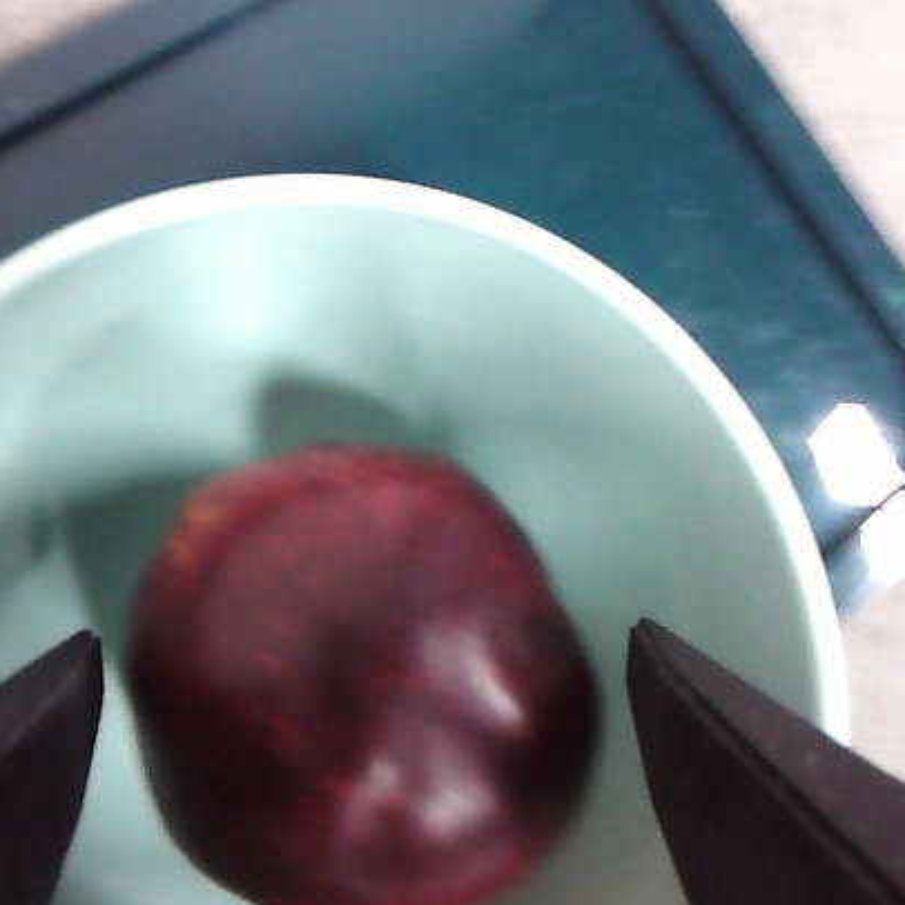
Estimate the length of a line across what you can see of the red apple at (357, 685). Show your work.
True size ≈ 5.2 cm
Edges: (144, 753), (570, 619)
Size in pixels = sqrt((570 - 144)^2 + (753 - 619)^2) = 447 px
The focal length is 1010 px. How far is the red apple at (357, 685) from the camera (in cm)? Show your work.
Depth = focal length * true size / size in pixels = 1010 * 5.2 / 447 = 11.7 cm
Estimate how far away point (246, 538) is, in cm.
11.7
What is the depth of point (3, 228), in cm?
16.7
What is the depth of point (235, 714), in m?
0.109
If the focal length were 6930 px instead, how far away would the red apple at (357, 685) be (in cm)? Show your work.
Depth = focal length * true size / size in pixels = 6930 * 5.2 / 447 = 80.6 cm
